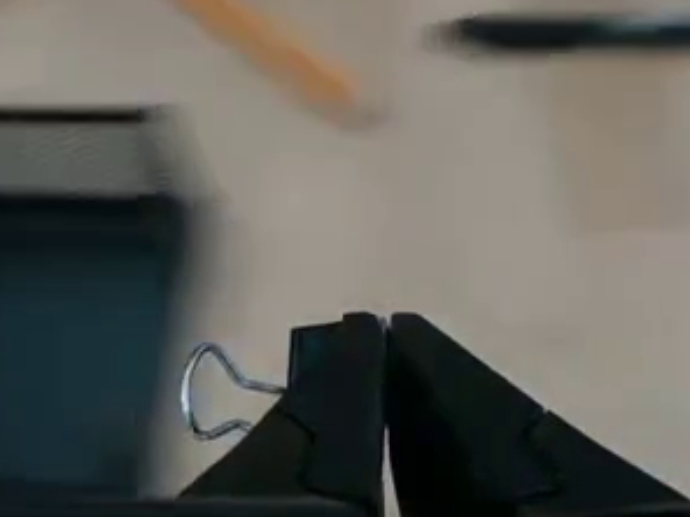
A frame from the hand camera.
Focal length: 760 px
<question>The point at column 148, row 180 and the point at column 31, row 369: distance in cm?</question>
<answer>7cm</answer>
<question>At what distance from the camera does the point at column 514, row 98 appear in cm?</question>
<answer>27cm</answer>
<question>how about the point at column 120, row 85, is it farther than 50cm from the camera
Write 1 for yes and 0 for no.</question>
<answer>0</answer>
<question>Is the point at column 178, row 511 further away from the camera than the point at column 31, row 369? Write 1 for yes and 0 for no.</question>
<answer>0</answer>
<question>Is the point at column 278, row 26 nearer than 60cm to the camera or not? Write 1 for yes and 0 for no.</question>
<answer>1</answer>
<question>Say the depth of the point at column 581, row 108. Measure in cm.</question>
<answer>27cm</answer>
